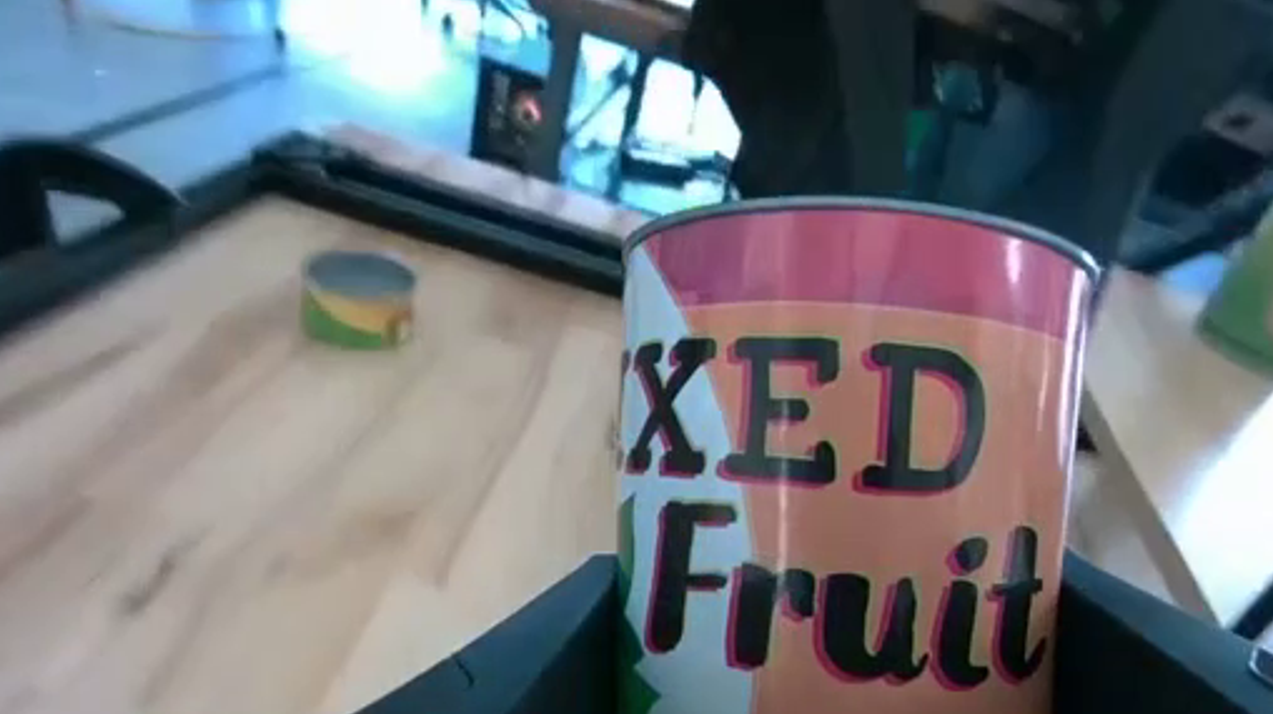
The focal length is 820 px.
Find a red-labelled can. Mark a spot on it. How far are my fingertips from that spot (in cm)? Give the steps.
Where the fingertips would meet: at (825, 591), depth ≈ 11.0 cm
Red-labelled can: at (855, 329), depth ≈ 7.8 cm
Forward = object depth − fingertip depth = 7.8 − 11.0 = -3.2 cm
Right of the fingertips ≈ 0.0 cm
Down from the fingertips ≈ -3.1 cm
Distance = √(forward² + right² + down²) = √((-3.2)² + 0.0² + (-3.1)²) = 4.5 cm
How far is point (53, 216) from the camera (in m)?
0.480
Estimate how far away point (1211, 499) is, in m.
0.328
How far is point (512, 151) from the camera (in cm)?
231.2
